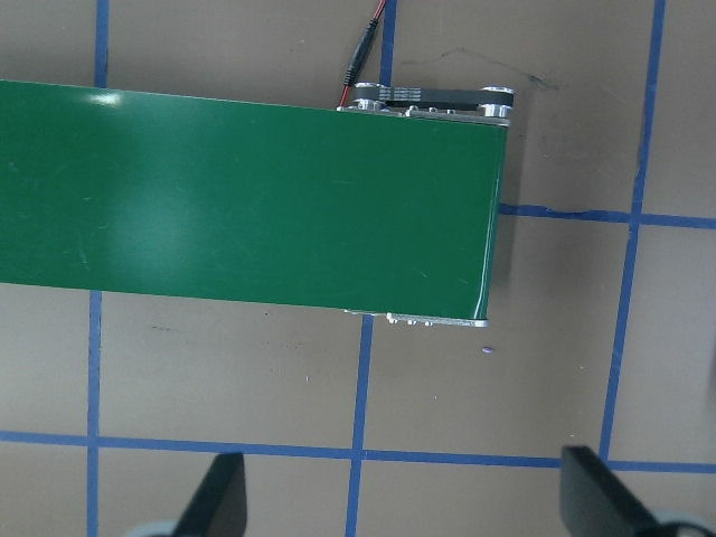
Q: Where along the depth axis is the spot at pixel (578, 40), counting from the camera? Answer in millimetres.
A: 453 mm
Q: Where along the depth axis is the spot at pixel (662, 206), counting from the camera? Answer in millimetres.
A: 474 mm
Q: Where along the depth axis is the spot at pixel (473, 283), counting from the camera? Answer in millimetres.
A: 402 mm
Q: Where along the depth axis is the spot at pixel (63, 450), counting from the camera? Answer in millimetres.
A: 478 mm
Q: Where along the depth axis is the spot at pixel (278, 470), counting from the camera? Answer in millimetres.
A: 489 mm
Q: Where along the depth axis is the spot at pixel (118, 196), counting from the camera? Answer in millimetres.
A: 384 mm
